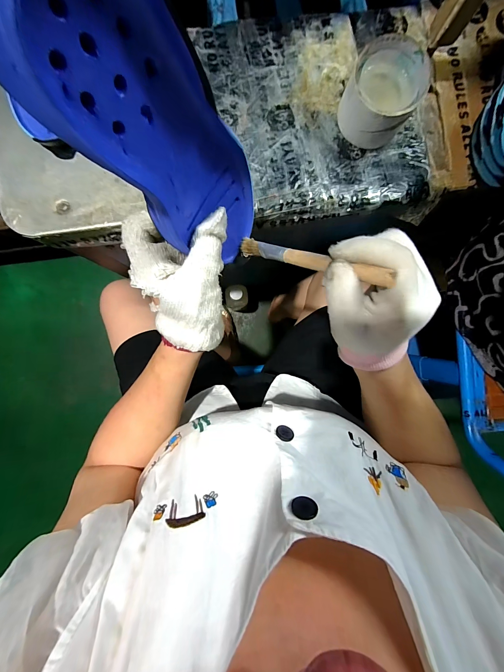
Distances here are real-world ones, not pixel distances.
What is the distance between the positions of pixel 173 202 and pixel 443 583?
305 mm

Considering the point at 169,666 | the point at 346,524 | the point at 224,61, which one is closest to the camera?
the point at 169,666

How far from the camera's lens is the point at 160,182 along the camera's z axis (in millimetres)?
169

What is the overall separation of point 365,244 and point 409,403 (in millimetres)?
178

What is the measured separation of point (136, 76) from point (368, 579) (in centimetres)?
31.1

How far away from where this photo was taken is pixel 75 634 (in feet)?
0.467

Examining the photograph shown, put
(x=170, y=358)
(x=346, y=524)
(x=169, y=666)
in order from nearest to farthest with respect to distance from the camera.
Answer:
(x=169, y=666) → (x=346, y=524) → (x=170, y=358)

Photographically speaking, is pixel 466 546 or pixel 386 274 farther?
pixel 466 546

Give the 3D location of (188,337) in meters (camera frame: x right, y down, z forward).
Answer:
(-0.058, 0.001, 0.246)

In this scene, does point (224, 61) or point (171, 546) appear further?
point (224, 61)

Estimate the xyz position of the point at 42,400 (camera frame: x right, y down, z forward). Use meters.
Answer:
(-0.849, 0.261, 1.095)

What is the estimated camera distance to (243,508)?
0.654 feet

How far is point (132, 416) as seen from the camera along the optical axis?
284 mm

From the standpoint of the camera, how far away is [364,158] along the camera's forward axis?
0.335 meters

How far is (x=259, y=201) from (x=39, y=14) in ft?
0.835

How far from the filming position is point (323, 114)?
0.329m

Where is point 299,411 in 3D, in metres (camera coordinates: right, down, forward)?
(0.049, 0.078, 0.279)

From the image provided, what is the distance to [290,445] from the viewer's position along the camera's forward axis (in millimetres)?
240

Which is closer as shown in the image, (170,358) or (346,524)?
(346,524)

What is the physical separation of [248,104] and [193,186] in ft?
0.722

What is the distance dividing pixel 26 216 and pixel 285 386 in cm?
39.2

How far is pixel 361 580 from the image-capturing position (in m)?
0.175

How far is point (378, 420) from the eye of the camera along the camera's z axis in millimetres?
295
